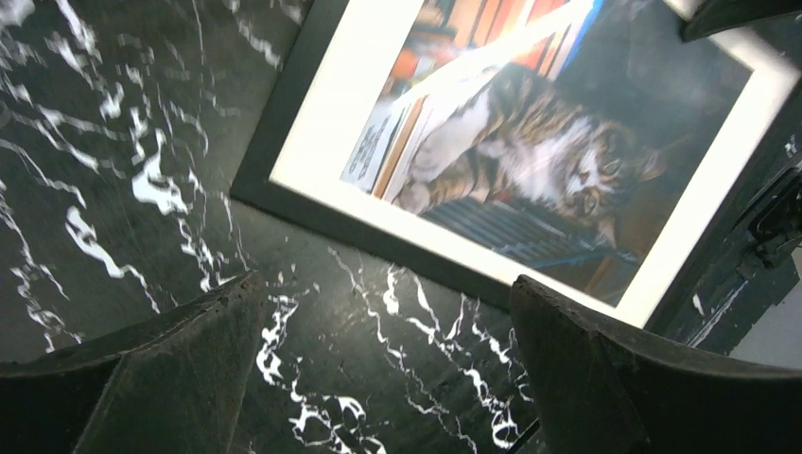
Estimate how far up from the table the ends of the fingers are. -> 0.18 metres
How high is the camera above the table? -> 0.32 metres
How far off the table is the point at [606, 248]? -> 0.03 metres
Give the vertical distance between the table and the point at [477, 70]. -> 0.05 metres
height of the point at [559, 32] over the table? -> 0.06 metres
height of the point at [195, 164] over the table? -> 0.00 metres
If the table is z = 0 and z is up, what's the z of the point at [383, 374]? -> 0.00 metres
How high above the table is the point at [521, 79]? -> 0.05 metres
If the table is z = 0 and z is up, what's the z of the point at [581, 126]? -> 0.05 metres
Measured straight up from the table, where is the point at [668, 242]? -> 0.04 metres
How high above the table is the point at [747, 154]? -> 0.07 metres
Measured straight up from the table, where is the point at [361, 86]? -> 0.03 metres
